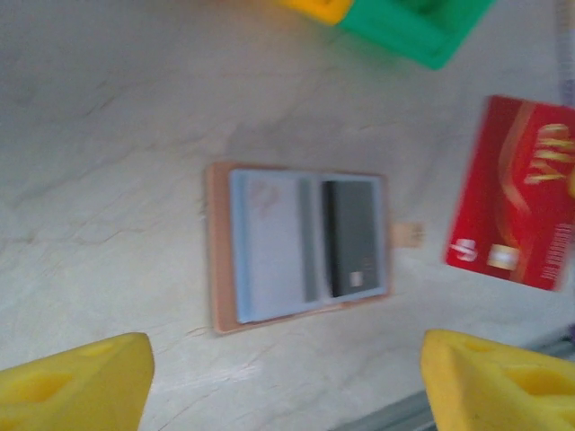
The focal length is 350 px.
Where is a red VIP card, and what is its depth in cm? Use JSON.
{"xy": [516, 215], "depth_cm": 16.7}
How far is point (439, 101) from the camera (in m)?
0.361
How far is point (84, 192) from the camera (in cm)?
18.3
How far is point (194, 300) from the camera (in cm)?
21.1
